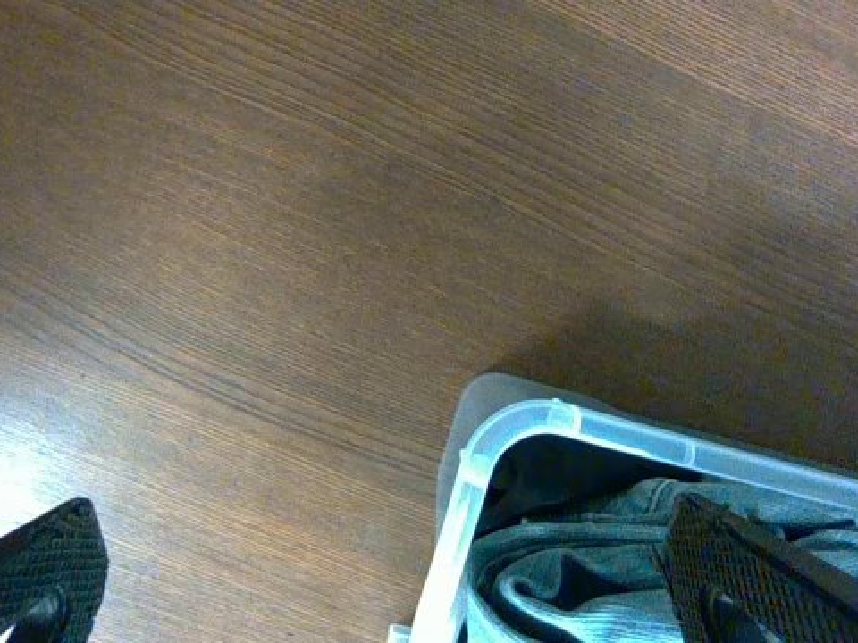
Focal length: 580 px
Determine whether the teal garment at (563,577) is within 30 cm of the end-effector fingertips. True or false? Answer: True
